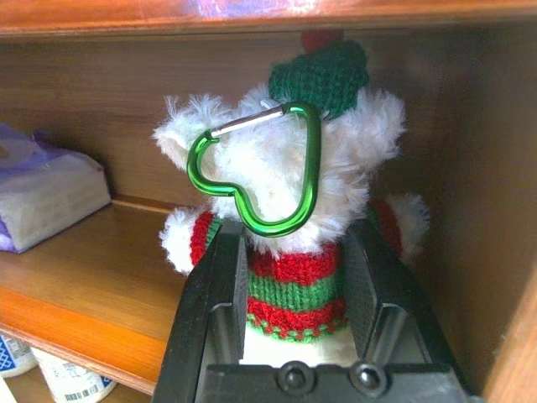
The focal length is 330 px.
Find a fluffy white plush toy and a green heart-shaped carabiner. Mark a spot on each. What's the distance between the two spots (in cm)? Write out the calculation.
Fluffy white plush toy: at (297, 319), depth ≈ 9.9 cm
Green heart-shaped carabiner: at (278, 228), depth ≈ 8.7 cm
Gap in the image plane ≈ 2.9 cm
Depth gap = 9.9 − 8.7 = 1.2 cm
Total distance = √(gap in the image plane² + depth gap²) = √(2.9² + 1.2²) = 3.1 cm
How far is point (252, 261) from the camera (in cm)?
10.1
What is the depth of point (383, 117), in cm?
9.0
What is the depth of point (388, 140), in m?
0.090
